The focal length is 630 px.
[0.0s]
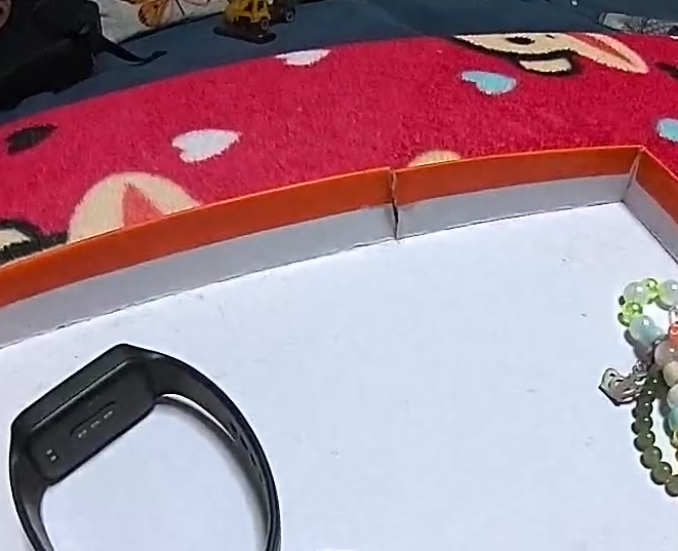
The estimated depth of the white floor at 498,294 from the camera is 216 millimeters.
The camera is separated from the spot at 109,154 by 297 millimeters.
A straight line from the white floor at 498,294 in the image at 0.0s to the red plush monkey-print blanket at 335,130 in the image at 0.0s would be 129 millimeters long.
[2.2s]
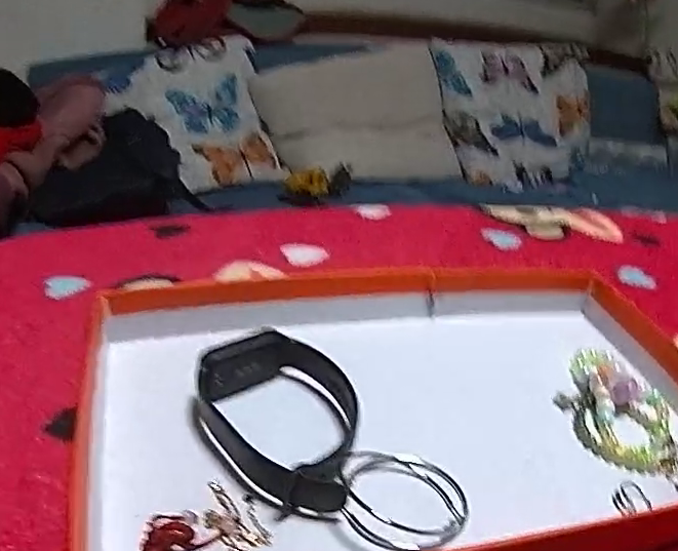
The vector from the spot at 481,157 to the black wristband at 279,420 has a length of 1735 millimeters.
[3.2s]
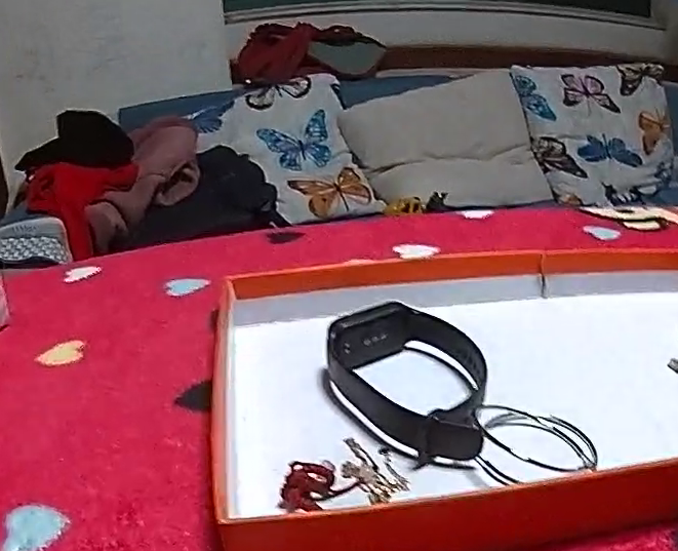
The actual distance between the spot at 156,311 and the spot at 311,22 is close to 2273 millimeters.
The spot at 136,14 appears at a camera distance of 1849 millimeters.
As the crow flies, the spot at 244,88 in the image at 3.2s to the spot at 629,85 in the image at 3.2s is 1255 millimeters.
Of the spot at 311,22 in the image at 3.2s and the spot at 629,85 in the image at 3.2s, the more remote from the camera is the spot at 311,22 in the image at 3.2s.
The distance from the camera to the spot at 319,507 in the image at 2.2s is 220 millimeters.
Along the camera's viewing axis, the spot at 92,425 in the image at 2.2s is 237 millimeters out.
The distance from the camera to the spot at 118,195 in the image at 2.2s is 1340 millimeters.
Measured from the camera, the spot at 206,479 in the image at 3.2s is 234 millimeters away.
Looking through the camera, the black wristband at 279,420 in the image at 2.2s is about 273 millimeters away.
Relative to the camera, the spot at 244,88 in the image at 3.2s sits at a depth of 1904 millimeters.
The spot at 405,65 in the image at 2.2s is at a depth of 1868 millimeters.
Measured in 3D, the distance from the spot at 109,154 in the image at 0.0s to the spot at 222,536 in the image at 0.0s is 213 millimeters.
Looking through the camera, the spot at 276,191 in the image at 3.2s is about 1538 millimeters away.
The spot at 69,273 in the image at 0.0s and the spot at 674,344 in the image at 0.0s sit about 197 millimeters from each other.
